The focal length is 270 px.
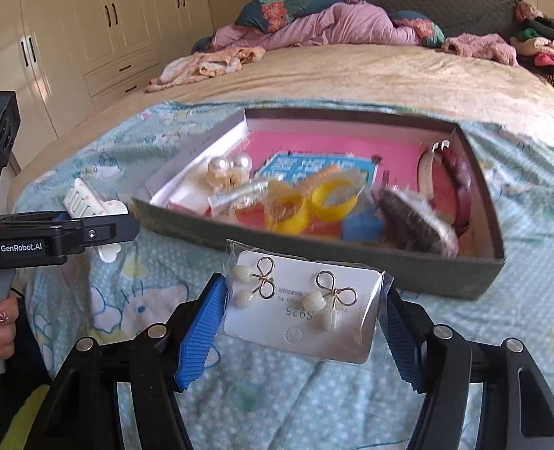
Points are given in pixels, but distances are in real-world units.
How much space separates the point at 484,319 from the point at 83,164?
2.098ft

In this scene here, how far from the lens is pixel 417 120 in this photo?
0.278 meters

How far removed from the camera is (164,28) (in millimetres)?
1840

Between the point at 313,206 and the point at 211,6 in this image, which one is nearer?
the point at 313,206

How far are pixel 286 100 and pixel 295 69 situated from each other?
35.2cm

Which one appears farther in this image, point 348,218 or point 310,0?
point 310,0

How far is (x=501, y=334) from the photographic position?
11.3cm

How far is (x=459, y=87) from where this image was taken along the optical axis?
0.477m

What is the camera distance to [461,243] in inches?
6.49

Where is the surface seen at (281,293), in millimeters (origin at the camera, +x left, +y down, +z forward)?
(-2, 28, 107)

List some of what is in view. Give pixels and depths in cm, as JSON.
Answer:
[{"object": "pink quilt", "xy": [337, 26], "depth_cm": 109.9}, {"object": "dark red strap", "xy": [454, 178], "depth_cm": 14.1}]

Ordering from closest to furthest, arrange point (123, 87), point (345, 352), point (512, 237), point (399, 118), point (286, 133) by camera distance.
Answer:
1. point (345, 352)
2. point (512, 237)
3. point (399, 118)
4. point (286, 133)
5. point (123, 87)

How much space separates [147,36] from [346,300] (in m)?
2.663

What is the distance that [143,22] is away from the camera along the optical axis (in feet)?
5.364

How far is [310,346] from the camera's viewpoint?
0.323 feet

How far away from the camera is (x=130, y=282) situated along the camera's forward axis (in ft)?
0.678

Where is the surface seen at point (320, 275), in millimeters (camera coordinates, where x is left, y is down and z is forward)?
(-17, 21, 107)

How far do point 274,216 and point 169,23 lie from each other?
2727mm
